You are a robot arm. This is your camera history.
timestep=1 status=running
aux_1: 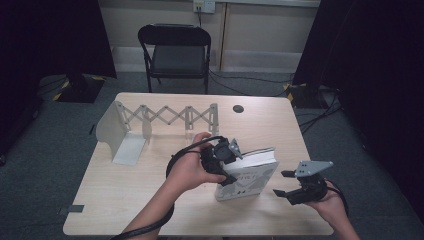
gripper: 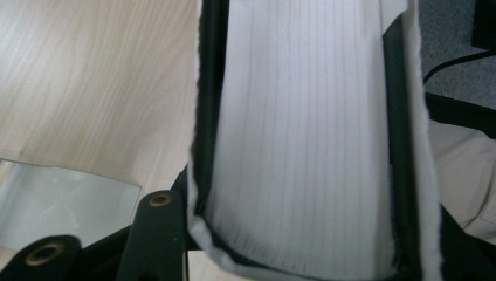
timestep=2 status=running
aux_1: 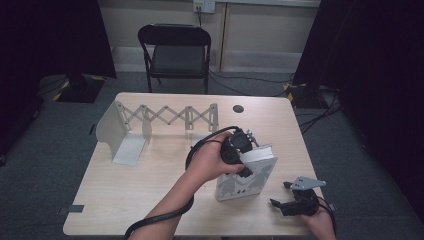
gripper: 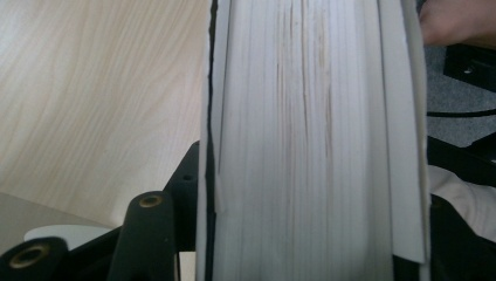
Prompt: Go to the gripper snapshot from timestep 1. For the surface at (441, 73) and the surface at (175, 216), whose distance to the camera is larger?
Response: Probably the surface at (441, 73).

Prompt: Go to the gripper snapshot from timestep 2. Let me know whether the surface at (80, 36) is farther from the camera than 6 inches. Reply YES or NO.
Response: YES.

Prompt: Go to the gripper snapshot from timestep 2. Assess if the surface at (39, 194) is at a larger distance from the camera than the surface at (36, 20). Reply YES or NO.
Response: NO.

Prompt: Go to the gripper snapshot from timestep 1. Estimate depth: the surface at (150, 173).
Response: Somewhere near 10.1 inches.

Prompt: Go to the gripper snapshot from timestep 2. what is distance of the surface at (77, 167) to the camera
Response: The surface at (77, 167) sits about 9.6 inches away.

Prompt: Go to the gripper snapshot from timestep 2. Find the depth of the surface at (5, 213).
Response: Around 9.0 inches.

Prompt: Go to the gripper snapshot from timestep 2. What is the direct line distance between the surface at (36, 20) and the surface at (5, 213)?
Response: I'd say 8.0 inches.

